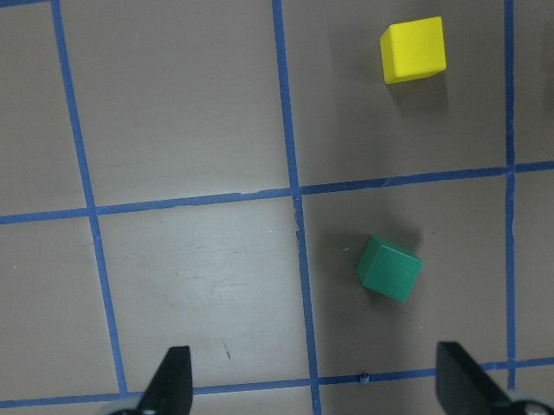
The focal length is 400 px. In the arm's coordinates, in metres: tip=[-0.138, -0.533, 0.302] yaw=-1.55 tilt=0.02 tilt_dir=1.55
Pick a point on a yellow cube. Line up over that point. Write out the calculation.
Yellow cube: pixel (412, 45)
Spot straight below the gripper: (297, 228)
Offset right in the image ≈ 0.113 m
Offset up in the image ≈ 0.185 m
Image right, in the arm's axes = (cos(yaw), sin(yaw)) = (cos(-1.55), sin(-1.55)) = (0.021, -1.000)
Image up, in the arm's axes = (-sin(yaw), cos(yaw)) = (1.000, 0.021)
Move = offset right · image right + offset up · image up = 0.113 · (0.021, -1.000) + 0.185 · (1.000, 0.021) = (0.187, -0.109) m
New position = tip + move = (-0.138, -0.533) + (0.187, -0.109) = (0.049, -0.642) m
Length of the move = √(0.187² + (-0.109)²) = 0.216 m
Lined up before the move (within 0.02 m)? 0.216 ≥ 0.02, so no
